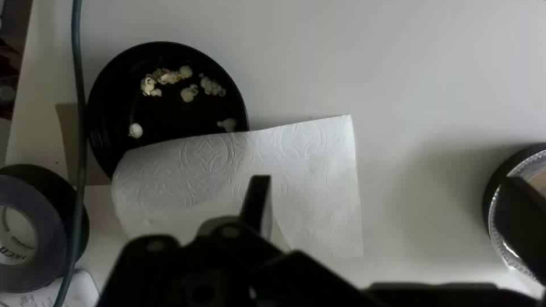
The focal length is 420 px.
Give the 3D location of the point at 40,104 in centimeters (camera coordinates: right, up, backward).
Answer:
(-28.7, 6.1, -54.3)

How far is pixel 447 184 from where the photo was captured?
480 mm

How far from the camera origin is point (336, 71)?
471mm

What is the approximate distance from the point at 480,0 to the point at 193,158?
35.0 cm

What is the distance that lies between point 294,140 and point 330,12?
0.147 meters

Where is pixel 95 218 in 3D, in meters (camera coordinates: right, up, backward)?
(-0.228, -0.084, -0.564)

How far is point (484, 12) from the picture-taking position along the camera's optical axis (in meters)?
0.431

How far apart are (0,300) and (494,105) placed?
0.646 meters

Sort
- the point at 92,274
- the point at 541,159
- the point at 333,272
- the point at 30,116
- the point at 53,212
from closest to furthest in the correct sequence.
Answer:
the point at 333,272 → the point at 541,159 → the point at 53,212 → the point at 30,116 → the point at 92,274

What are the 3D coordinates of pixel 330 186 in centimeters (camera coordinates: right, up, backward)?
(6.7, -3.9, -48.8)

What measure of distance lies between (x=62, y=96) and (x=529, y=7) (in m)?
0.548

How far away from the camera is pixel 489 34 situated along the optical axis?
43.5cm

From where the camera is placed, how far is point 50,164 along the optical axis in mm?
555

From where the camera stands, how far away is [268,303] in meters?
0.095

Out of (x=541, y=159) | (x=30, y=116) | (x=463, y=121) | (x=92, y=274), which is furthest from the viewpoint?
(x=92, y=274)

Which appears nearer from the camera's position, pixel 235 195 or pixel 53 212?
pixel 235 195

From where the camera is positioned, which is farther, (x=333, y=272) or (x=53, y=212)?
(x=53, y=212)

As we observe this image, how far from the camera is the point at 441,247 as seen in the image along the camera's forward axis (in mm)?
499

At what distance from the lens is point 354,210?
50.1 centimetres

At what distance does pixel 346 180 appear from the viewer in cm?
49.1

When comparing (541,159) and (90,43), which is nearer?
(541,159)

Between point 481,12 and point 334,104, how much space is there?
186 millimetres

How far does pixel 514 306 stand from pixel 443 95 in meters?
0.408
